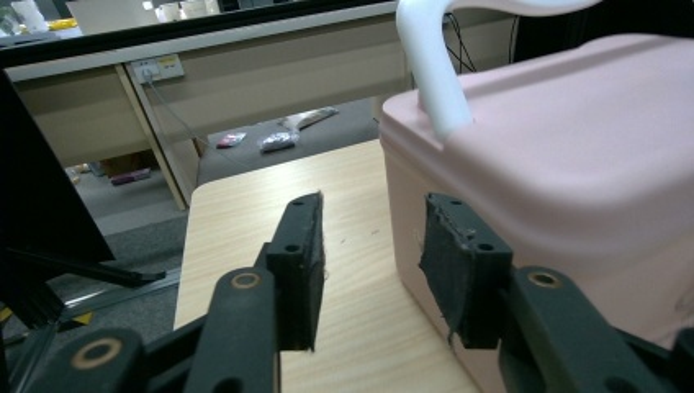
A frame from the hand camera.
Q1. Say whether the spot at pixel (146, 82) sits closer to the lens than the spot at pixel (169, 221) does. Write 1 for yes and 0 for no.
A1. 1

Q2. How much distance separates the camera from the spot at pixel (154, 292)?
A2. The camera is 1.22 m from the spot at pixel (154, 292).

Q3. depth from camera for the spot at pixel (117, 58)
A3. It's about 1.27 m away.

Q4. Between the spot at pixel (64, 357) and the spot at pixel (374, 136), how much farther out is the latter?
A4. Close to 2.05 m.

Q5. Give the depth of the spot at pixel (241, 259) relative to the camera.
A5. That's 0.34 m.

Q6. How far does the spot at pixel (154, 292) sit from the spot at pixel (241, 259)?
A6. 1.07 m

